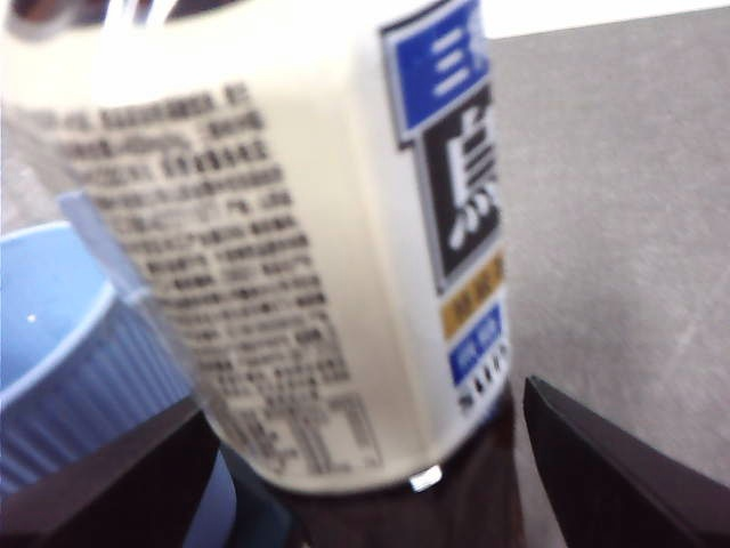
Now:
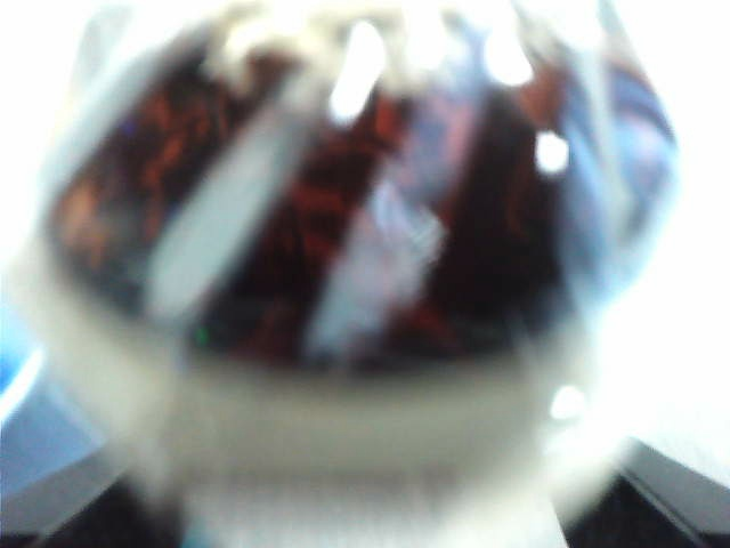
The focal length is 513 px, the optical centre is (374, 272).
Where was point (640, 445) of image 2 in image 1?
on the gripper
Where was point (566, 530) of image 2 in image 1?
on the gripper
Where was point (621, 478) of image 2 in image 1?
on the gripper
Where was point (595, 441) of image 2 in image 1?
on the gripper
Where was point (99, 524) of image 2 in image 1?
on the gripper
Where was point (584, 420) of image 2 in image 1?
on the gripper
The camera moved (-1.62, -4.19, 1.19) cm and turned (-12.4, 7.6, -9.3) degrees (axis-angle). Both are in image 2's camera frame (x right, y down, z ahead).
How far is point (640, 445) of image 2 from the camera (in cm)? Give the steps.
In image 1: it moves with the camera, so can't triangulate
Estimated depth ≈ 8.7 cm
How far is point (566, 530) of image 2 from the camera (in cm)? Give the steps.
In image 1: it moves with the camera, so can't triangulate
Estimated depth ≈ 10.3 cm
